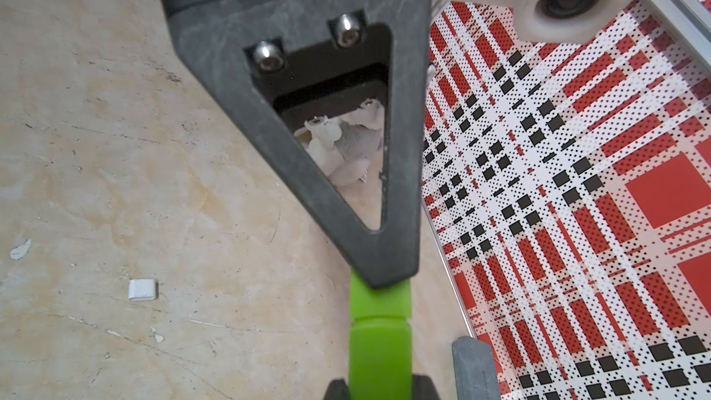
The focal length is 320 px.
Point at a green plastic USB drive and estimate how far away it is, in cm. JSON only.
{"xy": [380, 350], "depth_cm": 8.8}
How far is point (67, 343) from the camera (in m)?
0.247
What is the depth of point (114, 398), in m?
0.250
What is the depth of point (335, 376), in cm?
37.3
